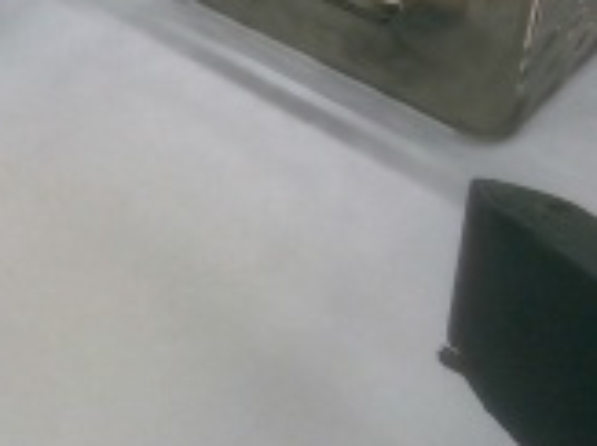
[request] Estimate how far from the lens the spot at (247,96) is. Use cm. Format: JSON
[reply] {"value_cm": 27.7}
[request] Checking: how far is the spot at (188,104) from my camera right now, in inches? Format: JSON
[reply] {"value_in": 10.9}
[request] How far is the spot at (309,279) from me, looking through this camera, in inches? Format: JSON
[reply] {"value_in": 9.1}
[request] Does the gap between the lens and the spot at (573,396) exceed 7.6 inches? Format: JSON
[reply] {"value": false}
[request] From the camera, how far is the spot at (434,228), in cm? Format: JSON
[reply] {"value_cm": 24.0}
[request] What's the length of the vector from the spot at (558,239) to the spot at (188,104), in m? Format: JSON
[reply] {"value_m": 0.203}
